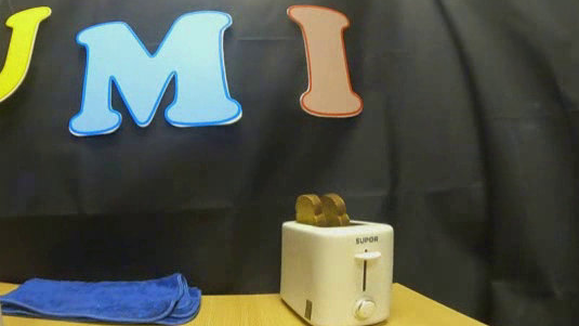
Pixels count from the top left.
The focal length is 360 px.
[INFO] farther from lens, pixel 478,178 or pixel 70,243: pixel 478,178
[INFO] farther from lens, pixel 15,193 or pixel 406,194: pixel 406,194
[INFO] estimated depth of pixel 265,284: 25.3 inches
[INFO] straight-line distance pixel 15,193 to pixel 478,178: 38.3 inches
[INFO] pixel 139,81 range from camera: 25.1 inches
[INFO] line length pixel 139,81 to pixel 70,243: 15.8 inches
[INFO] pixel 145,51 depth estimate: 25.8 inches
